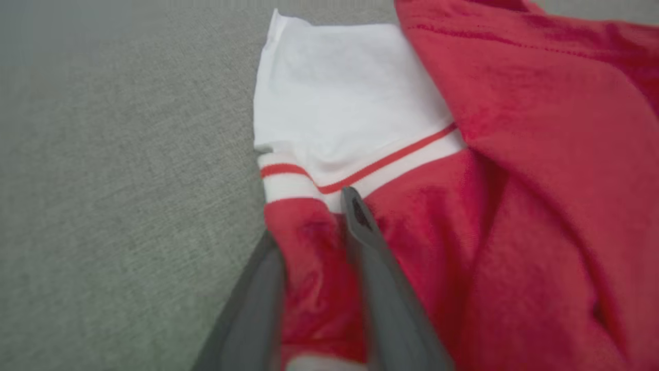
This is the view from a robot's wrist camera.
Input: depth of the spot at pixel (500,145)
(in millimeters) No need to be exact. Don't use digits.
Output: Ninety-nine millimetres
Input: Depth to the spot at pixel (473,54), please. (in millimeters) No need to be exact. Don't use digits.
Output: One hundred seventeen millimetres
Input: Range to the spot at pixel (200,123)? (in millimeters) No need to be exact. Don't use digits.
Output: One hundred sixteen millimetres
Input: Please determine whether the spot at pixel (415,132) is closer to the camera than the spot at pixel (501,202).
Output: No
Input: Find the distance between the spot at pixel (574,72) and the camera. (in millimeters) No need to be exact. Don't use digits.
Output: One hundred twelve millimetres
Input: Depth reading at the spot at pixel (524,207)? (in millimeters) No need to be exact. Don't use digits.
Output: Eighty-five millimetres
